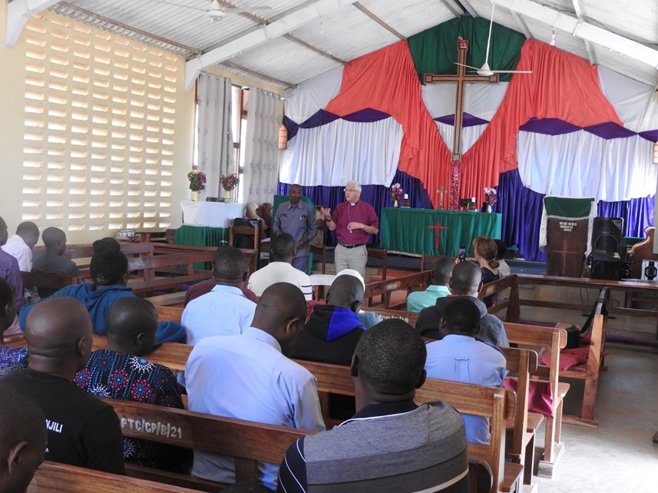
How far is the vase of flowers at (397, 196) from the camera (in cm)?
1139.8
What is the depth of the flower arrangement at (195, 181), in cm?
1013.3
